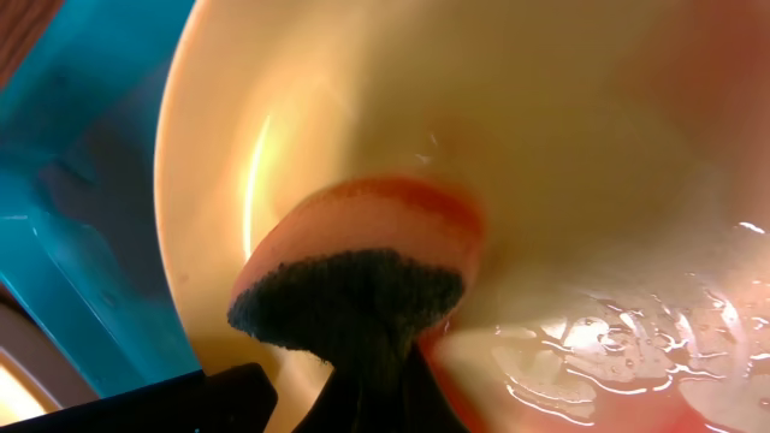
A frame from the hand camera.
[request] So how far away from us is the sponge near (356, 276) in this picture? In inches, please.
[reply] 3.1 in
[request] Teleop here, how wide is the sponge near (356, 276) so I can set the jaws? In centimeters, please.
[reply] 4.8 cm
